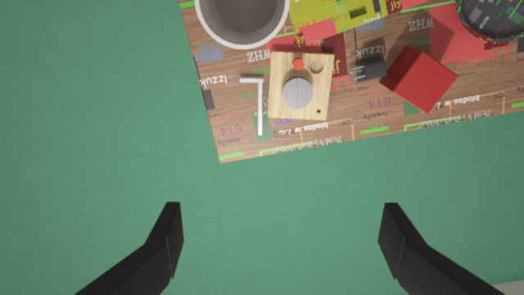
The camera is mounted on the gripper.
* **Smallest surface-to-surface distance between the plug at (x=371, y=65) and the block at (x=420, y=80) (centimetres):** 0.8
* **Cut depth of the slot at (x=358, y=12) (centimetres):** 0.9
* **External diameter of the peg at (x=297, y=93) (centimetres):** 4.1
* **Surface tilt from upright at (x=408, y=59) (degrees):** 0
